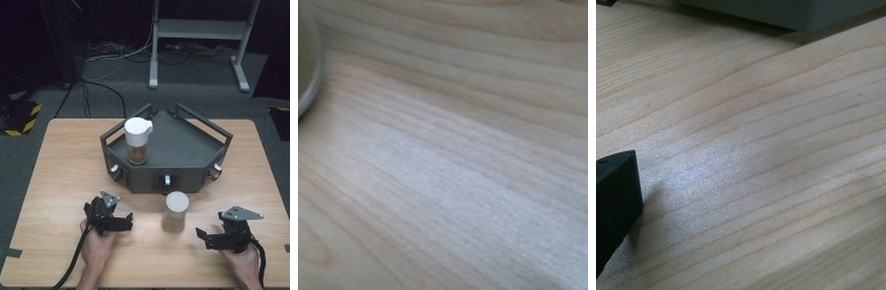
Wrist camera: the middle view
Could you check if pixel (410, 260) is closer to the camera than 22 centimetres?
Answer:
yes
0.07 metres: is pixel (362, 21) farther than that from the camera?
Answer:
yes
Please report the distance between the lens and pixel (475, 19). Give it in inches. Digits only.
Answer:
4.9
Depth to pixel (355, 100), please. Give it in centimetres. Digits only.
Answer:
11.1
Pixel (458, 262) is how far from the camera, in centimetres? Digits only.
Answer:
8.9
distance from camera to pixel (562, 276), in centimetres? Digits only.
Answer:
8.8
